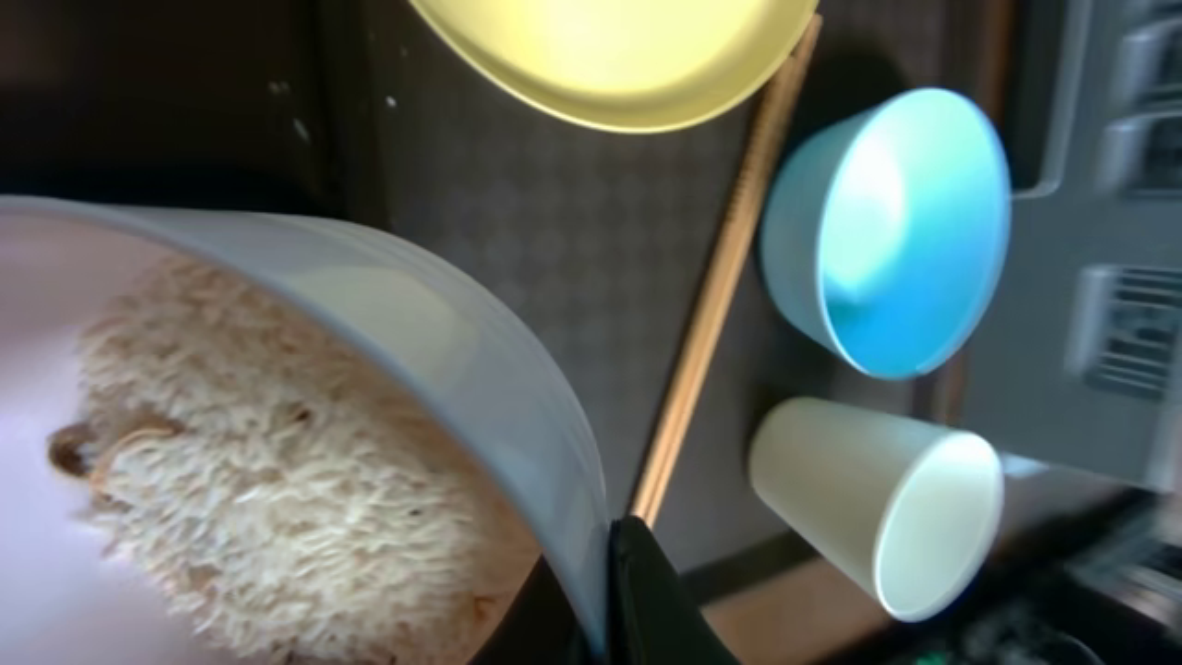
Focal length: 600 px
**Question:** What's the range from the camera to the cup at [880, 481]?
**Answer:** 223 mm.

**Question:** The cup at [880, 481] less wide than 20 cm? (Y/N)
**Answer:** Y.

